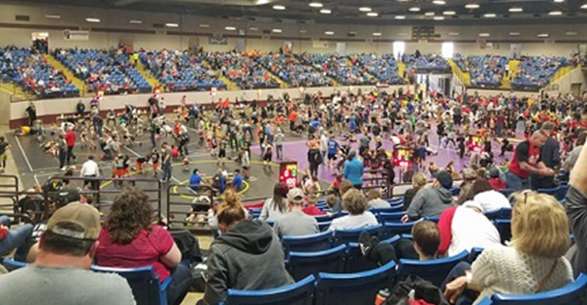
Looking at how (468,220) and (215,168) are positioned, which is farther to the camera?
(215,168)

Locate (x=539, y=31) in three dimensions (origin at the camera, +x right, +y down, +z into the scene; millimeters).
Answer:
(25891, -12742, 54469)

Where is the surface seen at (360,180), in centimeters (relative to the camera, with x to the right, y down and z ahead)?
(186, 78, 1444)

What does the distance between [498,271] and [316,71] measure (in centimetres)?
4816

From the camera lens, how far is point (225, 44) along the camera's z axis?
4938cm

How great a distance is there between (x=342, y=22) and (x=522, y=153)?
51550 mm

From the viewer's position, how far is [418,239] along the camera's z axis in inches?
164

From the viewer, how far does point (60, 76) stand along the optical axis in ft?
107

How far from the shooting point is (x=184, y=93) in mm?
37969

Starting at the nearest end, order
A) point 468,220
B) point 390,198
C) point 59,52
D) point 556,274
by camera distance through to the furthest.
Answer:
point 556,274
point 468,220
point 390,198
point 59,52

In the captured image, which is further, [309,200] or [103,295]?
[309,200]

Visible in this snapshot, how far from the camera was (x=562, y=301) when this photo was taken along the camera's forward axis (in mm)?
3000

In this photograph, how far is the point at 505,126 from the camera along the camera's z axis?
95.6 feet

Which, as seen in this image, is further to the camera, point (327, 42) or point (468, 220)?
point (327, 42)

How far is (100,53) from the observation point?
3869cm

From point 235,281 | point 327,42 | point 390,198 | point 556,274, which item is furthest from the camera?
point 327,42

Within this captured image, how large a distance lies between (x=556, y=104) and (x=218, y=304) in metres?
38.2

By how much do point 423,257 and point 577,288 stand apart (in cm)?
142

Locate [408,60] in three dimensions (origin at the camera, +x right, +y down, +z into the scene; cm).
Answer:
(1310, -1046, 5881)

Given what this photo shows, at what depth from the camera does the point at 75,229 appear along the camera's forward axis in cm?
228

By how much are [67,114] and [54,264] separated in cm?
3120

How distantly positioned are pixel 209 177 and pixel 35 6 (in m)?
26.8

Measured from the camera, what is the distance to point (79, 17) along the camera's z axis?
129 ft
